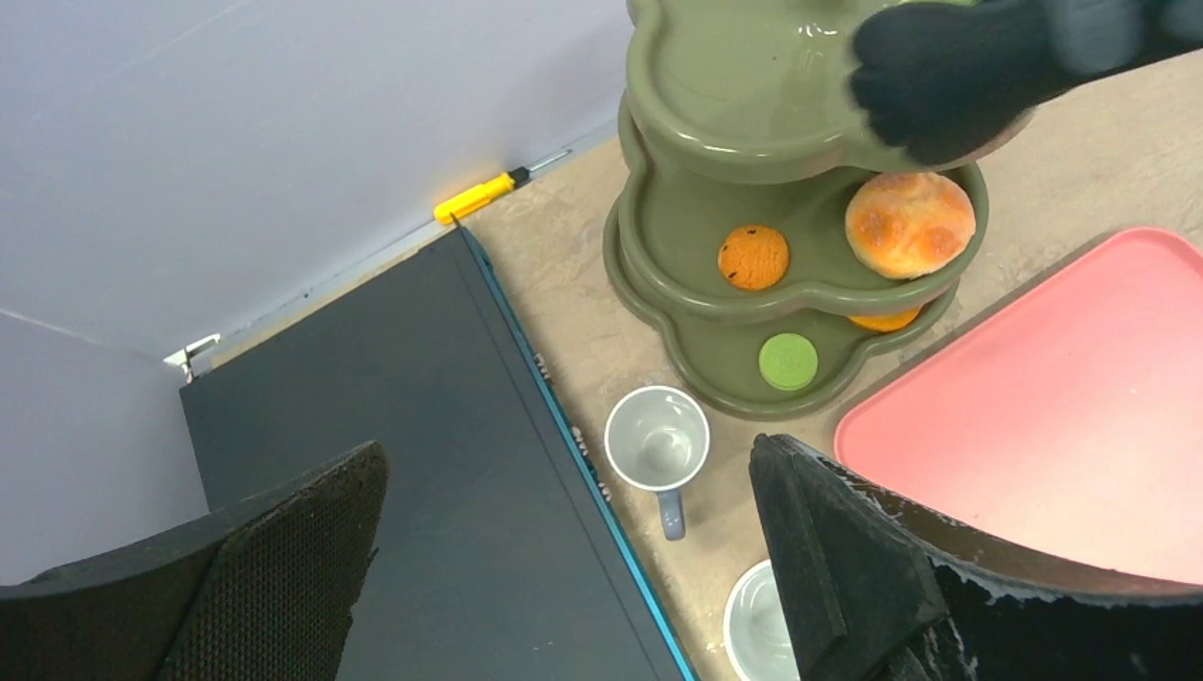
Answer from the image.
**Question:** Pushed sideways the long way to the frame's border, which border does the green round near (788, 351) hit, left or right?
**Answer:** left

**Question:** Using column numbers that increase to the right, is the column of the yellow-handled screwdriver near (490, 190) the smaller number compared with the bun near (908, 219)?
**Answer:** yes

**Question:** Suppose the image is mirrored across its horizontal midline. Is the green round near (788, 351) then right or left of centre?
**Answer:** right

**Question:** Which of the bun near (908, 219) or the green round near (788, 351) survives longer if the picture is cropped upward from its bottom?
**Answer:** the bun

**Question:** To stack the yellow-handled screwdriver near (490, 190) on top of the bun near (908, 219), which way across the picture must the yellow-handled screwdriver near (490, 190) be moved, right or left?
**Answer:** right

**Question:** If the items were numbered upward starting from the bottom of the picture, which of the green round near (788, 351) or the bun near (908, 219) gets the smaller number?
**Answer:** the green round

